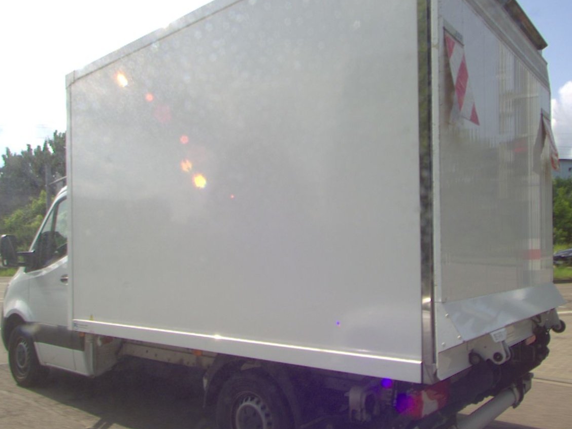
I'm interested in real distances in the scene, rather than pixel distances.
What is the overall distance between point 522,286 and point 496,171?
1.04 meters

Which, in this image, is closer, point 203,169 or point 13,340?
point 203,169

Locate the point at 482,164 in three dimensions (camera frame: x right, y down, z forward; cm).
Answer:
(135, -33, 347)

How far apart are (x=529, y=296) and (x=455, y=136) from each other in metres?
1.88

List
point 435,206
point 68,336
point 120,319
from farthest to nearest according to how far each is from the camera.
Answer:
point 68,336 > point 120,319 > point 435,206

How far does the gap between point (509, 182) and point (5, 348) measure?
5.49 meters

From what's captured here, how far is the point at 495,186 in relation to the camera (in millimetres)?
3631

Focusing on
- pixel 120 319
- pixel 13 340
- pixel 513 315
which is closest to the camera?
pixel 513 315

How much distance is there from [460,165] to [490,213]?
64cm

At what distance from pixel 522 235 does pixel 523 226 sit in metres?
0.09

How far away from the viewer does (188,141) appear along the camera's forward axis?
345cm

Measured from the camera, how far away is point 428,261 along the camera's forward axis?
2.72 meters

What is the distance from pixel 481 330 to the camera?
3043 mm

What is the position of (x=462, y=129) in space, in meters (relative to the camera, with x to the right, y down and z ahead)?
(1.10, -0.50, 3.17)

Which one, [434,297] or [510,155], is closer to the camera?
[434,297]

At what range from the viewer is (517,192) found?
13.4 feet

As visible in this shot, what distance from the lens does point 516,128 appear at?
4073mm

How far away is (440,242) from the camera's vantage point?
9.33 feet

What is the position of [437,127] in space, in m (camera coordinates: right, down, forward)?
(0.83, -0.45, 2.79)

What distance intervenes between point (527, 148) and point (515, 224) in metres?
0.67

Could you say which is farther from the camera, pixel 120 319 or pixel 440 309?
pixel 120 319

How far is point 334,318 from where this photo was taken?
103 inches

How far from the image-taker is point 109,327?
13.0ft
